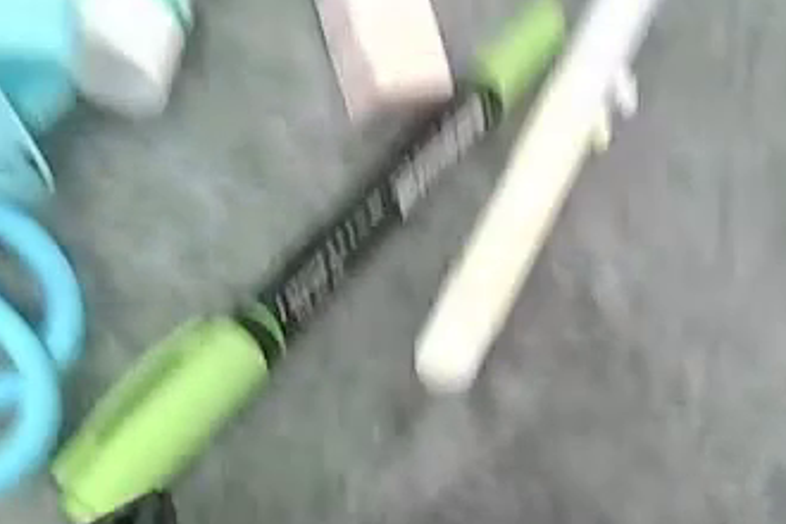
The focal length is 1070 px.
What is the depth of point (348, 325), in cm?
19.7
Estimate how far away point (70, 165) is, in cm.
18.9
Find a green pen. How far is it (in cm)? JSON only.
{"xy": [296, 298], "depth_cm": 18.6}
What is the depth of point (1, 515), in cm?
17.1
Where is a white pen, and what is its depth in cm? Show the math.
Pixel: (563, 110)
Endpoints: (539, 96), (607, 131)
Span in pixels = sqrt((607 - 539)^2 + (131 - 96)^2) = 76 px
Physical span: about 1.6 cm
Distance = focal length * physical span / span in pixels = 1070 * 1.6 / 76 = 22.5 cm
